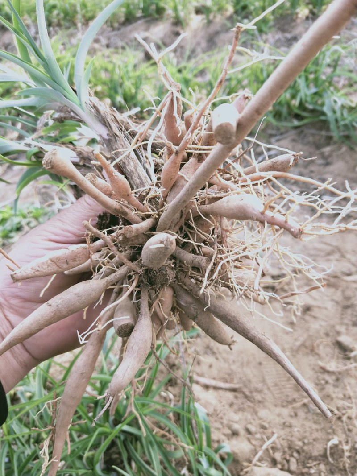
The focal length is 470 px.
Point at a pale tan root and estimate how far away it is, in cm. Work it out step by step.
Pixel: (254, 337)
Edges: (179, 271), (330, 415)
Span in the image = √((330 − 179)² + (415 − 271)²) = 209 px
Physical span ≈ 14.0 cm
Depth = focal length × physical span ÷ span in the image = 470 × 14.0 ÷ 209 = 31.5 cm
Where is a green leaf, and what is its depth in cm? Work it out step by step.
Pixel: (55, 99)
Edges: (22, 89), (89, 118)
Span in the image = √((89 − 22)² + (118 − 89)²) = 73 px
Physical span ≈ 5.5 cm
Depth = focal length × physical span ÷ span in the image = 470 × 5.5 ÷ 73 = 35.4 cm
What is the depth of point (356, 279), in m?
0.520
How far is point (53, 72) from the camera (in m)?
0.348
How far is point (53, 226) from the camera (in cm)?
39.5
